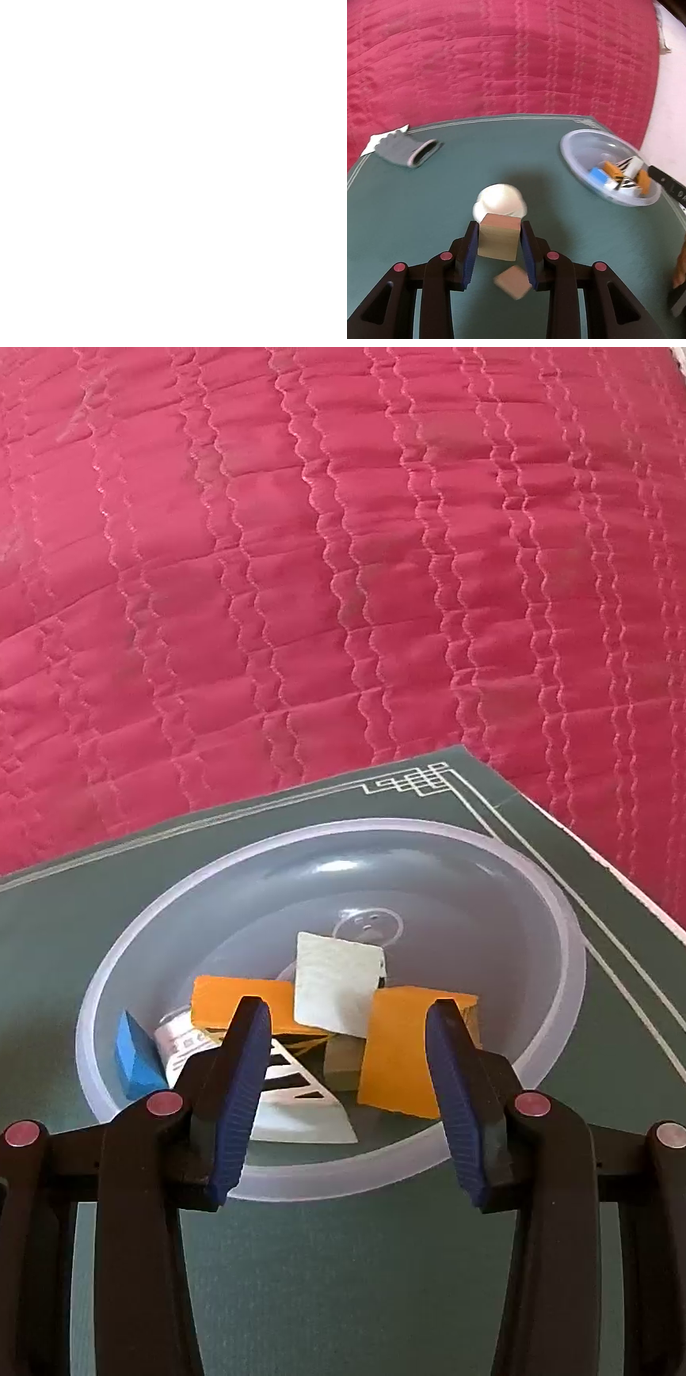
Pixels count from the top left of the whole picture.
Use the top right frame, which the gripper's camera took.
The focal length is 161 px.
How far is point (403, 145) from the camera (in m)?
0.306
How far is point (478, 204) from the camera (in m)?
0.188
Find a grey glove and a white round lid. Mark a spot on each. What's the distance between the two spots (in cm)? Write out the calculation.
Grey glove: pixel (409, 154), depth ≈ 28.2 cm
White round lid: pixel (500, 202), depth ≈ 19.1 cm
Difference across the image ≈ 20.1 cm
Depth difference = 28.2 - 19.1 = 9.1 cm
Straight-line distance = sqrt(difference across the image^2 + depth difference^2) = sqrt(20.1^2 + 9.1^2) = 22.1 cm
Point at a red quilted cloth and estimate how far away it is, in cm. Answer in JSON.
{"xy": [474, 65], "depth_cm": 35.3}
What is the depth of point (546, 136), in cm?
35.7
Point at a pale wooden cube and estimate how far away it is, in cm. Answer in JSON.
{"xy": [498, 237], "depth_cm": 11.1}
